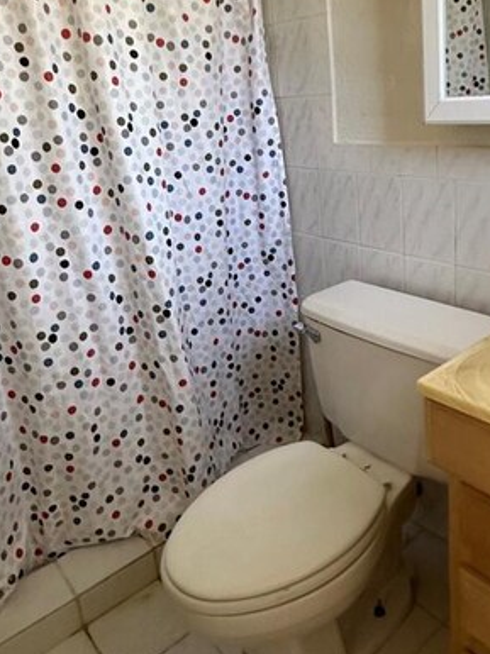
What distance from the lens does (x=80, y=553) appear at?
168cm

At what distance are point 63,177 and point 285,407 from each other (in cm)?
94

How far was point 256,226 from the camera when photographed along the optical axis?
5.37 ft

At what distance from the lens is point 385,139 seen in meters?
1.29

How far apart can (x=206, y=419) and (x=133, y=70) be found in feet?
3.12

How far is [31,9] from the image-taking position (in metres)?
1.17

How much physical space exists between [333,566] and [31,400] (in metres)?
0.79

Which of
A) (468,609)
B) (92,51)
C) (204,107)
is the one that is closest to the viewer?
(468,609)

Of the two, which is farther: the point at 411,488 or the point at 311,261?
the point at 311,261

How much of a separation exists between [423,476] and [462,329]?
1.10ft

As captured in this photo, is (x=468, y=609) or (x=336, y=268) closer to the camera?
(x=468, y=609)

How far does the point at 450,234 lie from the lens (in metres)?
1.22

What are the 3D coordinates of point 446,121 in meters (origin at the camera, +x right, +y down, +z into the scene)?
(0.39, -0.40, 1.07)

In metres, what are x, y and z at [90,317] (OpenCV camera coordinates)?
(-0.36, -0.04, 1.45)

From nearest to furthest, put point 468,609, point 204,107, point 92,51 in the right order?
1. point 468,609
2. point 92,51
3. point 204,107

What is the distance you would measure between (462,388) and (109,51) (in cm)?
103

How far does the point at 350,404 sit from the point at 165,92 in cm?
86

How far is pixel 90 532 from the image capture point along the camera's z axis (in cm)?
166

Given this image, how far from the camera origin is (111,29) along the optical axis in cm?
126

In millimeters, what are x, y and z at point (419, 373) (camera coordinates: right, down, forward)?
(344, 81, 1147)

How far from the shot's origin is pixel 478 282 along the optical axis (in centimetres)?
120

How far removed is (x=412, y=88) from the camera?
1190 mm

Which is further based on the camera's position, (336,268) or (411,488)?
(336,268)
